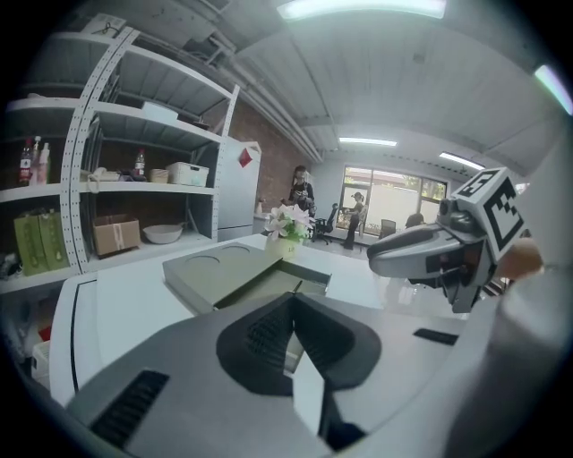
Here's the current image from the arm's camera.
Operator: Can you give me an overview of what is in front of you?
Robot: You are at a white table with an open grey-green box and a vase of pale flowers on it. A metal rack holding bottles, containers and a bowl is on the left, and another gripper with a black-and-white marker is on the right. People and chairs are in the background near bright windows.
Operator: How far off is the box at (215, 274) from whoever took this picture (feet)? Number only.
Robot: 0.8
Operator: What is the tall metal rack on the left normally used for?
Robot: It is normally used for storing items on its shelves.
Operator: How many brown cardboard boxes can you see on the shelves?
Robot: You can see one brown cardboard box on the shelves.
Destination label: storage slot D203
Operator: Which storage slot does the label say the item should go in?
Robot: The label says the item should go in storage slot D203.
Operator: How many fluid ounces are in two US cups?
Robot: There are 16 US fluid ounces in two US cups.
